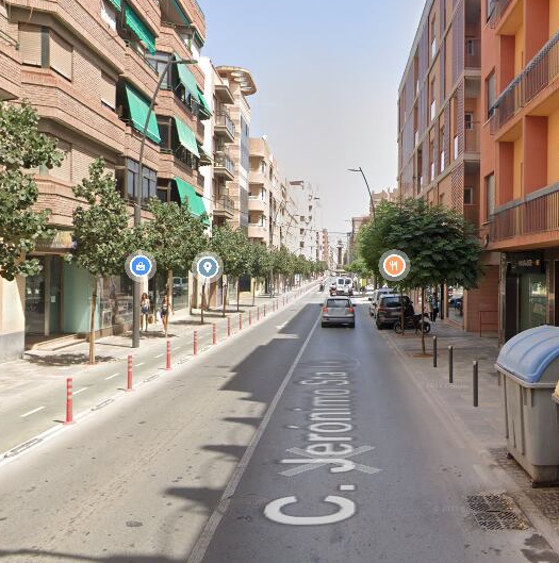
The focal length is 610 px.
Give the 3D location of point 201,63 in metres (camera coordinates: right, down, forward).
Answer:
(-5.56, -15.69, 44.46)

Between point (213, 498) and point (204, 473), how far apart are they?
95 centimetres

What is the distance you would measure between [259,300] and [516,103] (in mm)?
46393

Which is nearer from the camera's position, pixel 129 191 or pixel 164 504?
pixel 164 504

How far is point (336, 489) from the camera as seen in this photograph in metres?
7.14

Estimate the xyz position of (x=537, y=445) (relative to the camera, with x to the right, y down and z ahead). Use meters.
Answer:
(2.99, 1.90, 6.87)

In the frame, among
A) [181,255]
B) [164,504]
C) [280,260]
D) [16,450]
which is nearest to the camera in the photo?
[164,504]

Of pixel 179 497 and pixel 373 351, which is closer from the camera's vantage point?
pixel 179 497

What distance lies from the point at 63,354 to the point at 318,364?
8.30 meters

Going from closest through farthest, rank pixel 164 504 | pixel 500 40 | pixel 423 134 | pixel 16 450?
pixel 164 504, pixel 16 450, pixel 500 40, pixel 423 134

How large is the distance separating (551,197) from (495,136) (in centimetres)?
609

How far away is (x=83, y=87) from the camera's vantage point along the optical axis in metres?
21.8

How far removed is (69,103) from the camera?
792 inches

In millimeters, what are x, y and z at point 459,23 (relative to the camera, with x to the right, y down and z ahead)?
(8499, -12151, 28574)

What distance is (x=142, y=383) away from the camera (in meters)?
14.8

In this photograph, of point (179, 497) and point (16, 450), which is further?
point (16, 450)

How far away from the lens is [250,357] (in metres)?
19.8

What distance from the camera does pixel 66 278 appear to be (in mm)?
23954

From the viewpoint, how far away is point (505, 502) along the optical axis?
6596mm

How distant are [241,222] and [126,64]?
35.1m

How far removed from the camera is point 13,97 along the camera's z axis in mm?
16465

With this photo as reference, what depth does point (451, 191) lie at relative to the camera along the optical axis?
1133 inches

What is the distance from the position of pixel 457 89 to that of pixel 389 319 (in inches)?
449
